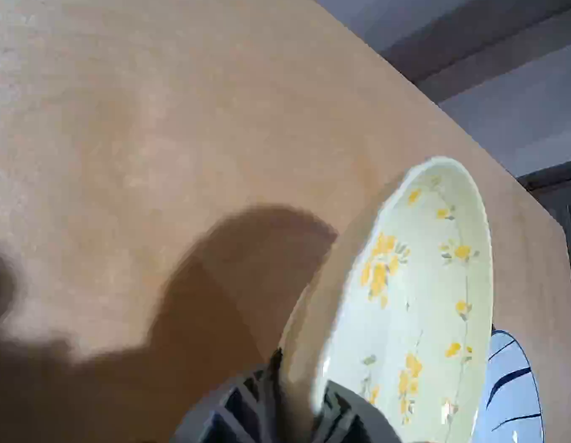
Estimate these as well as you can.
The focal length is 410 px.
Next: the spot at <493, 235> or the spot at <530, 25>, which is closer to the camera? the spot at <493, 235>
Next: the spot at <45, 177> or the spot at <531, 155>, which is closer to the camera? the spot at <45, 177>
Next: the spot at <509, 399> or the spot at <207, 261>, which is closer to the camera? the spot at <207, 261>
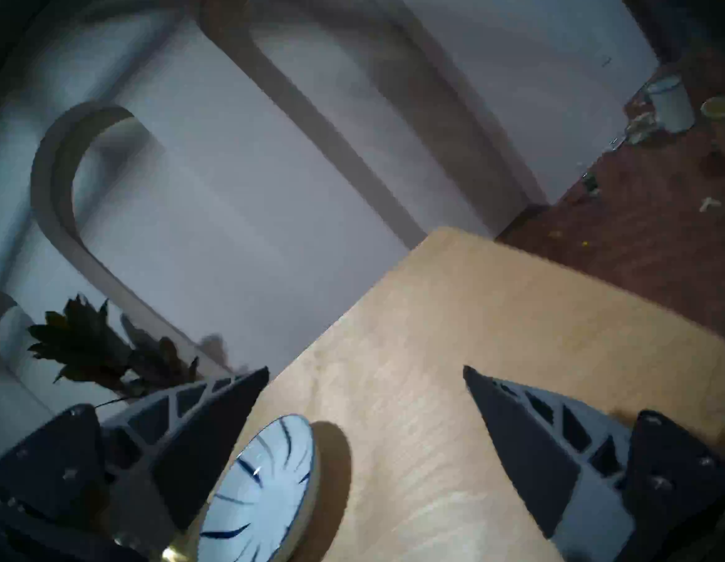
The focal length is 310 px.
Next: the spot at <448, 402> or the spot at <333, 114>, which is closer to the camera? the spot at <448, 402>
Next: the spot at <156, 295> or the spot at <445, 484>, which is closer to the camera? the spot at <445, 484>
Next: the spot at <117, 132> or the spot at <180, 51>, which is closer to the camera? the spot at <180, 51>
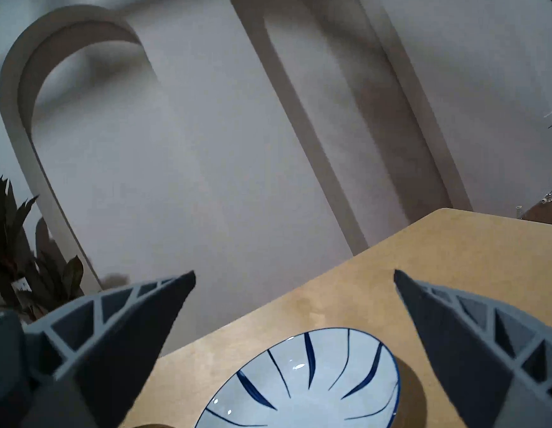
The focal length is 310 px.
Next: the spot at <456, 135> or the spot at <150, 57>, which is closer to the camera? the spot at <150, 57>
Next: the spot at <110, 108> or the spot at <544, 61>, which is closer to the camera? the spot at <110, 108>
